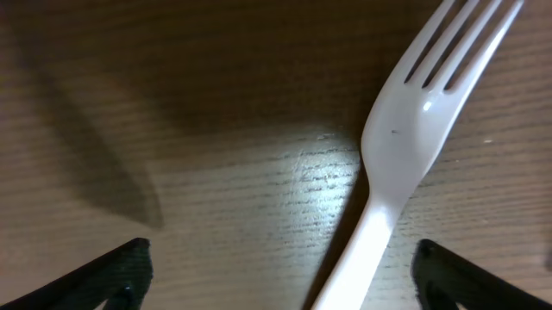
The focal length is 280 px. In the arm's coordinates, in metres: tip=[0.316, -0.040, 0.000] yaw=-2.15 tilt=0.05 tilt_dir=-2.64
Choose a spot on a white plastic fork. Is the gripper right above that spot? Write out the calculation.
White plastic fork: at (415, 112)
Where the gripper would land: (273, 229)
Gap right in the picture ≈ 0.042 m
Gap up in the picture ≈ 0.048 m
Picture right, in the arm's axes = (cos(yaw), sin(yaw)) = (cos(-2.15), sin(-2.15)) = (-0.547, -0.837)
Picture up, in the arm's axes = (-sin(yaw), cos(yaw)) = (0.837, -0.547)
Move = gap right × picture right + gap up × picture up = 0.042 × (-0.547, -0.837) + 0.048 × (0.837, -0.547) = (0.017, -0.061) m
Goal = tip + move = (0.316, -0.040) + (0.017, -0.061) = (0.333, -0.101) m
Length of the move = √(0.017² + (-0.061)²) = 0.063 m
Lined up (within 0.02 m)? 0.063 ≥ 0.02, so no
